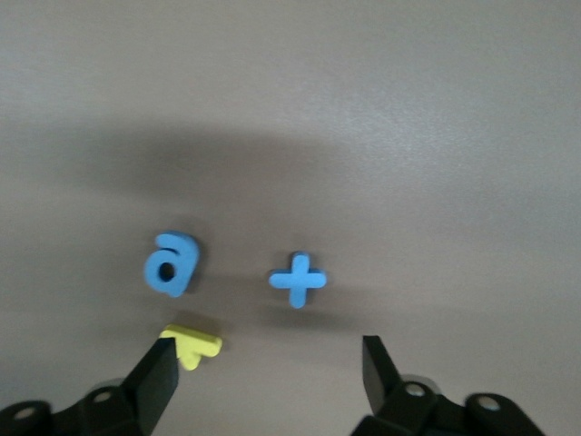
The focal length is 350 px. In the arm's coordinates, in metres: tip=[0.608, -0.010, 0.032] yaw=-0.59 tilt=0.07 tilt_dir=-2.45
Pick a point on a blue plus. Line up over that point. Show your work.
Blue plus: at (297, 279)
Going straight down, the gripper lands at: (274, 313)
Error right in the picture ~ 0.013 m
Error up in the picture ~ 0.023 m
Picture right, in the arm's axes = (cos(yaw), sin(yaw)) = (cos(-0.59), sin(-0.59)) = (0.831, -0.556)
Picture up, in the arm's axes = (-sin(yaw), cos(yaw)) = (0.556, 0.831)
Move = error right * picture right + error up * picture up = 0.013 * (0.831, -0.556) + 0.023 * (0.556, 0.831) = (0.024, 0.012) m
Target = tip + move = (0.608, -0.010) + (0.024, 0.012) = (0.632, 0.002) m
Distance to move = sqrt(0.024**2 + 0.012**2) = 0.027 m
Lined up before moving (within 0.02 m)? 0.027 >= 0.02, so no
